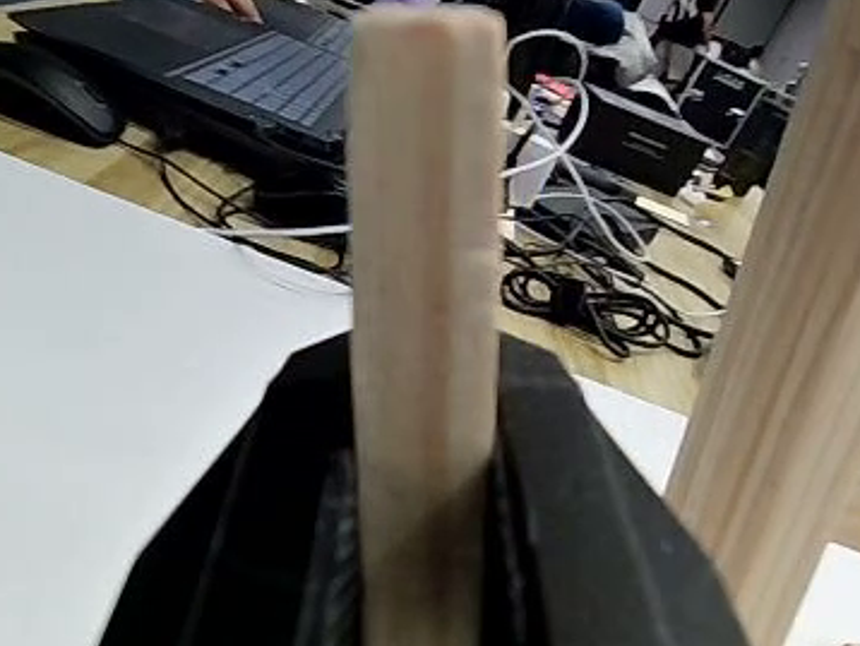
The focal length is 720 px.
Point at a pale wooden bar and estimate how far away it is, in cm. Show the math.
Position in the image: (426, 193)
Edge pixels: (356, 444), (491, 447)
Size in pixels = sqrt((491 - 356)^2 + (447 - 444)^2) = 135 px
Real size ≈ 1.2 cm
Distance from the camera = focal length * real size / size in pixels = 720 * 1.2 / 135 = 6.4 cm
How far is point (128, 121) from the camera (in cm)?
54.4
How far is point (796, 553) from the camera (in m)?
0.140
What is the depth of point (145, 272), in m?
0.380
